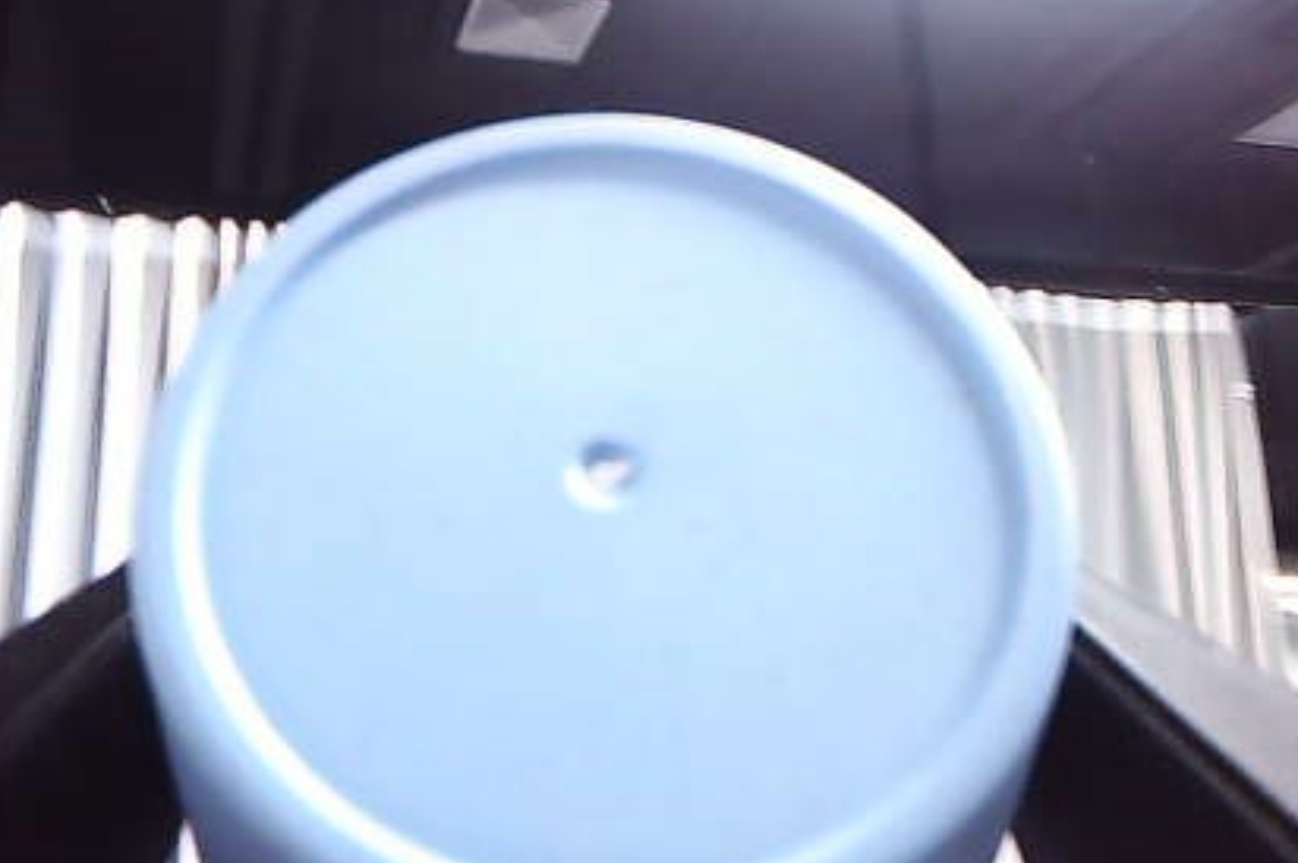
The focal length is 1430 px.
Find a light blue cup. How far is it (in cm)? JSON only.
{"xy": [600, 521], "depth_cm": 9.1}
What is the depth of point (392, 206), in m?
0.104
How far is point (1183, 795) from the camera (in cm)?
9.5
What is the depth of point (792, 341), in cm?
10.0
